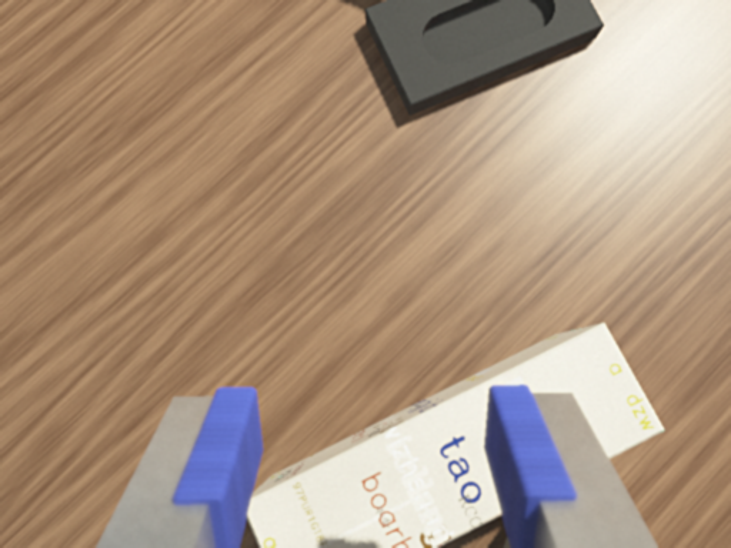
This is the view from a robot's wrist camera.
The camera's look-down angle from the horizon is 80°.
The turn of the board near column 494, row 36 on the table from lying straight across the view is 23°.
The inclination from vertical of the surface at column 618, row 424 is 90°.
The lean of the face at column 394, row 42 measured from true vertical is 90°.
